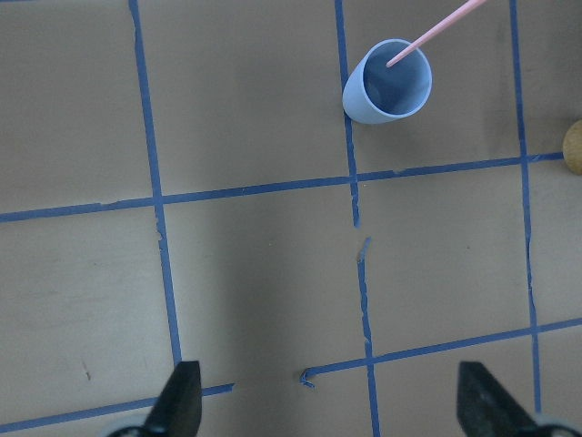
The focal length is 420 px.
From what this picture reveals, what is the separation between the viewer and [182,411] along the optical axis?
12.3 centimetres

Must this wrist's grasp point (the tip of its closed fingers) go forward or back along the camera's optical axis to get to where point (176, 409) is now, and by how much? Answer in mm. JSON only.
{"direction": "back", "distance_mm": 43}

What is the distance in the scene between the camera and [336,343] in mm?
548

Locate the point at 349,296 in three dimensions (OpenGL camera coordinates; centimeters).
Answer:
(7.3, -9.9, -54.8)

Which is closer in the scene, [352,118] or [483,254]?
[352,118]

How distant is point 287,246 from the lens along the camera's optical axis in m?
0.53

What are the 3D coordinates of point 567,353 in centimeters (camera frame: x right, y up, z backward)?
(39.8, -19.4, -61.0)

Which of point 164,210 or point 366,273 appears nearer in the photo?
point 164,210

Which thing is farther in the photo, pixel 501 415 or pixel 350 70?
pixel 350 70

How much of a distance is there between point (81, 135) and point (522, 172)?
56.8cm

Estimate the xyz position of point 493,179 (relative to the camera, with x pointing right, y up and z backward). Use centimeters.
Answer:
(27.2, 5.5, -57.4)

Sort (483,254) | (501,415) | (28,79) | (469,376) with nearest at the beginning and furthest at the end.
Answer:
(501,415), (469,376), (28,79), (483,254)

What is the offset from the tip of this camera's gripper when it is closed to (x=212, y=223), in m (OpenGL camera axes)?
(-0.111, 0.054, -0.353)

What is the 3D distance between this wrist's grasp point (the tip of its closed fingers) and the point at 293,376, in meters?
0.41

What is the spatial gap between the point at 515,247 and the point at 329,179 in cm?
28.1

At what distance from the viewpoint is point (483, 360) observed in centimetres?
58.6

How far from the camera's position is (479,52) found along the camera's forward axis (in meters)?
0.56

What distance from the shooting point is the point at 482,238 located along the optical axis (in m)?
0.58

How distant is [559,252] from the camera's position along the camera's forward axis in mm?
598

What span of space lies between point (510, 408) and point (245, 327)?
1.438 ft

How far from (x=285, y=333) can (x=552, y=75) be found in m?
0.51

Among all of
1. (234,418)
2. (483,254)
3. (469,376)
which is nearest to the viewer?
(469,376)

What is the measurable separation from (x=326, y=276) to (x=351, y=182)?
0.12m

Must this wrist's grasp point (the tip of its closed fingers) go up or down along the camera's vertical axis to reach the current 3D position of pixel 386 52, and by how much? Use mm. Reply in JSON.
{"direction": "up", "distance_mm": 239}

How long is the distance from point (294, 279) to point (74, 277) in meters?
0.26

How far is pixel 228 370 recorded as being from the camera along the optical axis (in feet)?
1.73

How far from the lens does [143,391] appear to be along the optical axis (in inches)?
20.08
